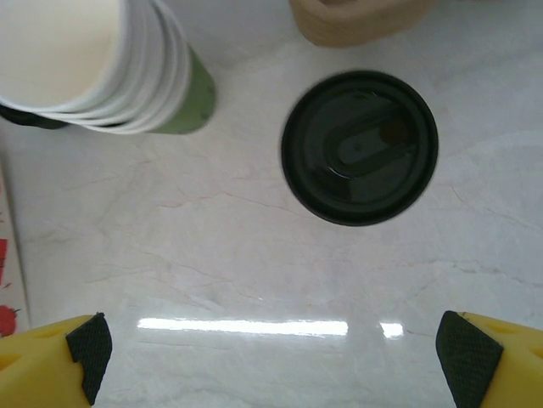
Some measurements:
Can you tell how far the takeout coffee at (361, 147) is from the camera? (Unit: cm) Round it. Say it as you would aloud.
eighteen centimetres
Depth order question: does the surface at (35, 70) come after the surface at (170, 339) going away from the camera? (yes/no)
no
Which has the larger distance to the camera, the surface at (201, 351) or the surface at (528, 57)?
the surface at (201, 351)
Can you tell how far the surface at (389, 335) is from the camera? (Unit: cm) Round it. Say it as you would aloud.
thirty centimetres
